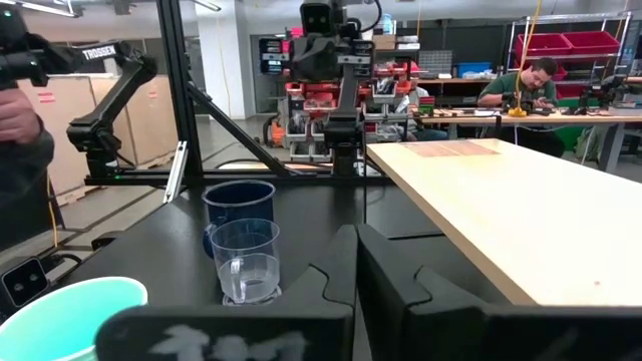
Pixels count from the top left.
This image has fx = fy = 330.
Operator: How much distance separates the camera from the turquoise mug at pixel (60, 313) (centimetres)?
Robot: Approximately 23.8 centimetres
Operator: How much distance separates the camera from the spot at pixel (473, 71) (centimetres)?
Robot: Approximately 283.1 centimetres
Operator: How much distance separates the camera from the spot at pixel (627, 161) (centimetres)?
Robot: Approximately 264.5 centimetres
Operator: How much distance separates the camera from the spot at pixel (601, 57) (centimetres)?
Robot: Approximately 246.9 centimetres
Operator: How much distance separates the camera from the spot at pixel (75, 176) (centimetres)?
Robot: Approximately 295.3 centimetres
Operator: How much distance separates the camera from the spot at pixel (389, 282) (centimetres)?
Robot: Approximately 6.8 centimetres
